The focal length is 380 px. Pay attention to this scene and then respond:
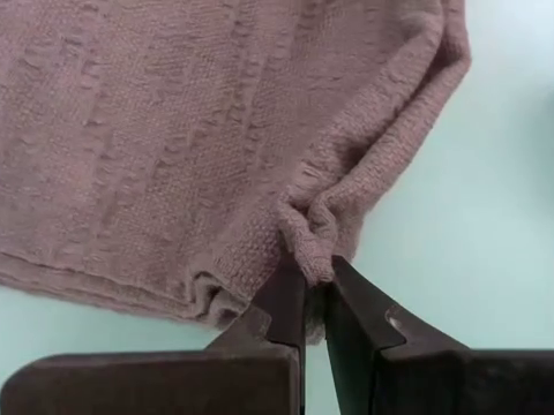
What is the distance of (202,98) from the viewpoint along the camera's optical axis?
0.561ft

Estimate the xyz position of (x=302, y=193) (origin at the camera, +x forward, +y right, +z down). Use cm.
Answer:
(11.2, 0.8, -0.4)

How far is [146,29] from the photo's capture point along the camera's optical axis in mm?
171

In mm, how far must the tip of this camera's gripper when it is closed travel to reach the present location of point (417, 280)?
106

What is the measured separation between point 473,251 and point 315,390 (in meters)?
0.117

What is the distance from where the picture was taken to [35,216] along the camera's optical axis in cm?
14.4

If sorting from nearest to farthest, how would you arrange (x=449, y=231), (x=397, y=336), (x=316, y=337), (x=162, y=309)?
(x=397, y=336) → (x=316, y=337) → (x=162, y=309) → (x=449, y=231)

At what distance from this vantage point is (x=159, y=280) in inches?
5.86

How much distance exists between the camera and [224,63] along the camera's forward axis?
17.5 centimetres

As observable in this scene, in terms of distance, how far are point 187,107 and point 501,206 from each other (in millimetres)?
187

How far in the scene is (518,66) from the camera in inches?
9.82

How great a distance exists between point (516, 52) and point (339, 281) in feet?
0.834

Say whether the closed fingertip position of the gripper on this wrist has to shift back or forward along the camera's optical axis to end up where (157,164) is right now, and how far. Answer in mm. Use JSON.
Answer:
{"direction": "forward", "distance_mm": 52}

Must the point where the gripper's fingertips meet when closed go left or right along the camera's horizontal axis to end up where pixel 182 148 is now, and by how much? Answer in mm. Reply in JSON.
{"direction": "left", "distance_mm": 52}

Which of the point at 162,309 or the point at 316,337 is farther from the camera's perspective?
the point at 162,309

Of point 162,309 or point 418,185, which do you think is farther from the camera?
point 418,185

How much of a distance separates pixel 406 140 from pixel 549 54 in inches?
9.03

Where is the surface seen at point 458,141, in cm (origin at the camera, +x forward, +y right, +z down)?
(22.1, 10.8, -3.9)

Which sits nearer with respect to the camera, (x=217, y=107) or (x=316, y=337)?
(x=316, y=337)

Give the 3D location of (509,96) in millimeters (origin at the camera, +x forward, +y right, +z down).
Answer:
(241, 151, -72)

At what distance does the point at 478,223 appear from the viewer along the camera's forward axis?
21.3cm

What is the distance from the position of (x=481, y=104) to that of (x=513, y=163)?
0.136 feet

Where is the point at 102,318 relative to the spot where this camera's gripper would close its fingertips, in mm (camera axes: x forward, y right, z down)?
(37, -80, 24)

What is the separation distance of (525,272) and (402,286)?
0.085 metres

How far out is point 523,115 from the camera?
0.790 ft

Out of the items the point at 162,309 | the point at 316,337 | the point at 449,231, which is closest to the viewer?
the point at 316,337

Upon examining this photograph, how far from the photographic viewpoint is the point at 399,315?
2.74 inches
